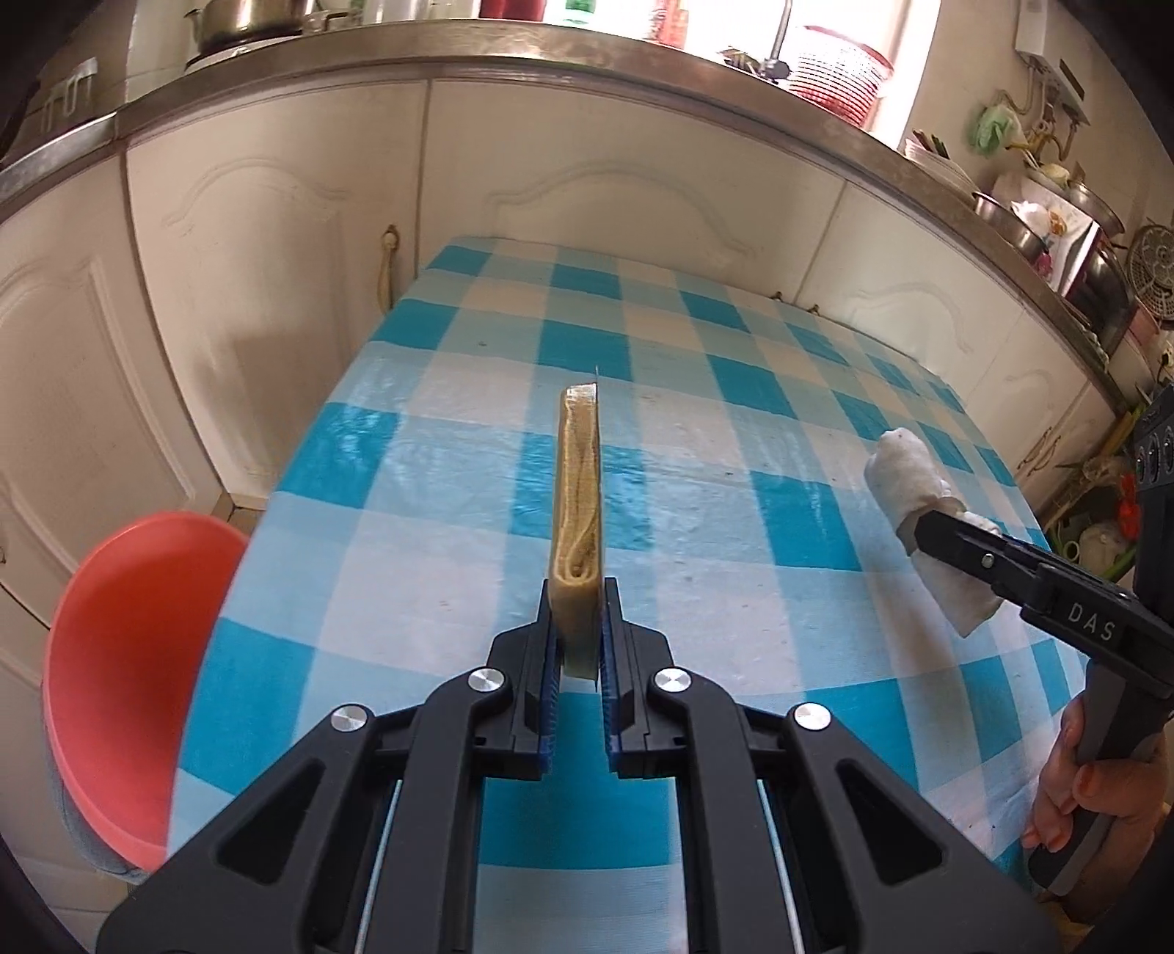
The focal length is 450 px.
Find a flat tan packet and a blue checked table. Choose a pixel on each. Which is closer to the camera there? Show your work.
Flat tan packet: at (577, 505), depth ≈ 9.4 cm
Blue checked table: at (734, 514), depth ≈ 19.2 cm
Compare the depths: 9.4 < 19.2
Closer: flat tan packet
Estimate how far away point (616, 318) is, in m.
0.30
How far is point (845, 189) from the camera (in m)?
0.32
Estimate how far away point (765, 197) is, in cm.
34.3
